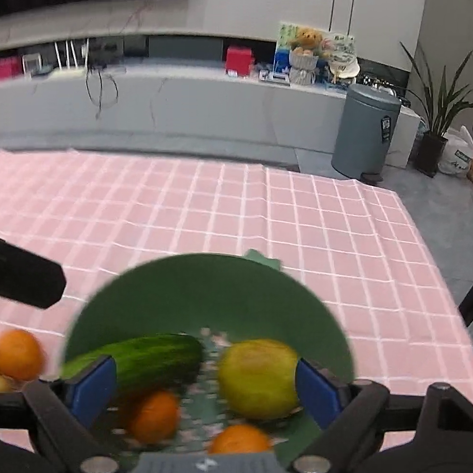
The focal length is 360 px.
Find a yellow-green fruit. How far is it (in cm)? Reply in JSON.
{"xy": [256, 379], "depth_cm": 23.2}
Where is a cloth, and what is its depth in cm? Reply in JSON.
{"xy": [212, 202], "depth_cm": 48.5}
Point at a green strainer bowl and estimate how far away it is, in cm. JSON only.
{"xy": [212, 284], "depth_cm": 30.2}
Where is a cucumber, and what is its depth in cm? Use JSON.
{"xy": [150, 362], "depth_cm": 23.5}
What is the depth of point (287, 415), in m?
0.244
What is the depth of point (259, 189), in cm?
51.8
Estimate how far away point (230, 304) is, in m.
0.310
